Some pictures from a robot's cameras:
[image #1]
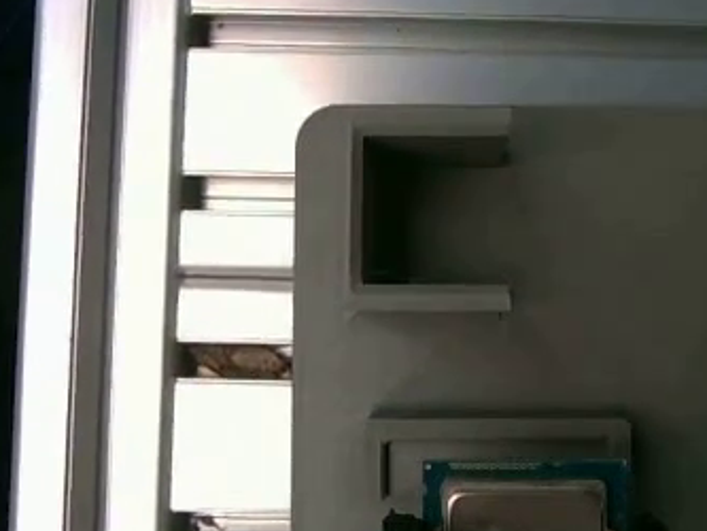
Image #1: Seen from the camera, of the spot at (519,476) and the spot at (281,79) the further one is the spot at (281,79).
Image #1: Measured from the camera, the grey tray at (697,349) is 18.7 centimeters away.
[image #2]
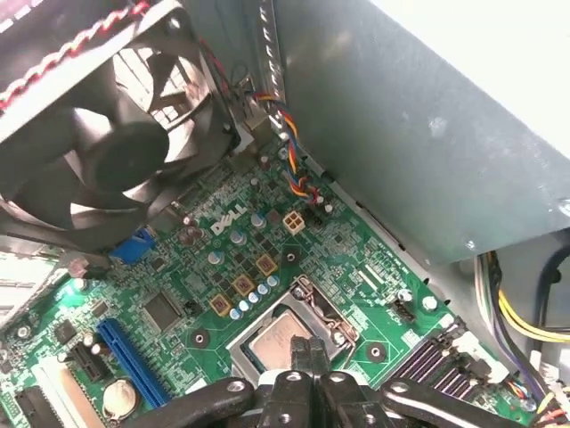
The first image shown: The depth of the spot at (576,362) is 19.0 centimeters.
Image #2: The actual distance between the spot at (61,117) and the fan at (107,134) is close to 1.4 centimeters.
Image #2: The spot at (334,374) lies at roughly 12.5 centimeters from the camera.
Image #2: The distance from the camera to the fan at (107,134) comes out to 12.3 centimeters.
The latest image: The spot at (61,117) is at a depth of 11.4 centimeters.
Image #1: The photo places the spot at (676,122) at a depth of 18.9 centimeters.
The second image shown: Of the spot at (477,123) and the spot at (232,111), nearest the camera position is the spot at (477,123).
